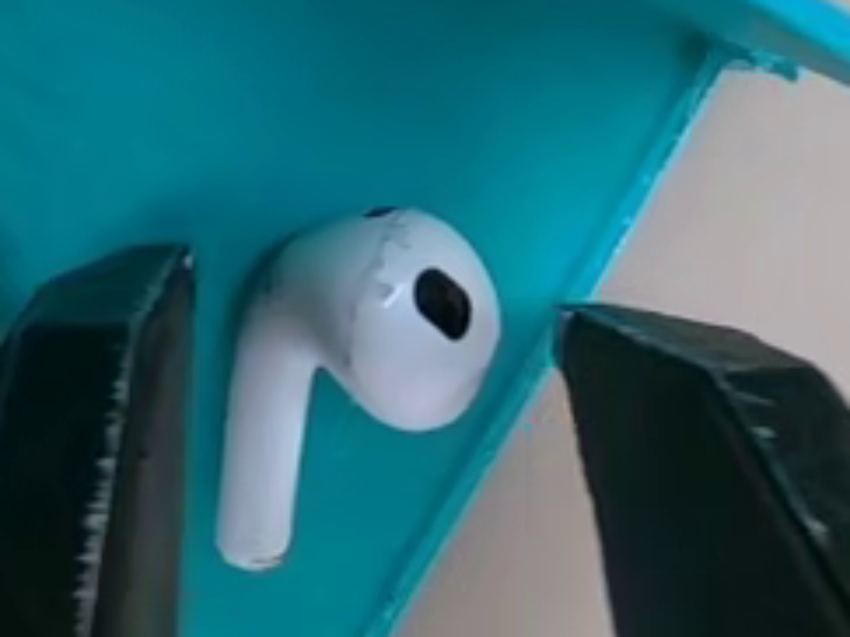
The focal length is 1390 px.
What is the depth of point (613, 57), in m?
0.107
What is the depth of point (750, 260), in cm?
11.3
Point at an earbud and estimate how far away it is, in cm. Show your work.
Position in the image: (376, 299)
Edge pixels: (224, 450), (475, 248)
Size in the image = √((475 - 224)² + (450 - 248)²) = 322 px
True size ≈ 2.5 cm
Depth = focal length · true size / size in the image = 1390 · 2.5 / 322 = 10.8 cm
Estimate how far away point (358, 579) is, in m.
0.117
